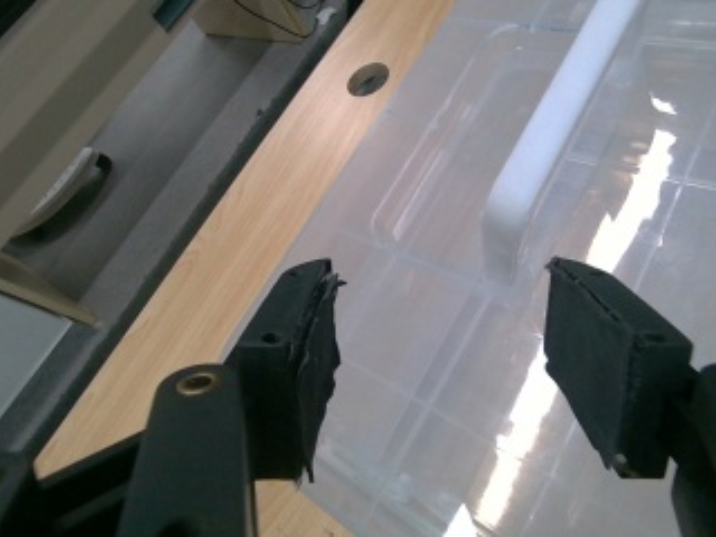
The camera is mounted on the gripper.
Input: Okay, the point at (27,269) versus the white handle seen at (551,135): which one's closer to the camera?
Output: white handle seen at (551,135)
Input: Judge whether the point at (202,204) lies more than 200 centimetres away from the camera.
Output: No
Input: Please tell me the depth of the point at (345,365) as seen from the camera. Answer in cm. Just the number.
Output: 38
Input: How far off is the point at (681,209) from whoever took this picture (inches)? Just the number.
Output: 13
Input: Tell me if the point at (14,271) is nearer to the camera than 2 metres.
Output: Yes
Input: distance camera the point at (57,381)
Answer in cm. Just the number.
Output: 139
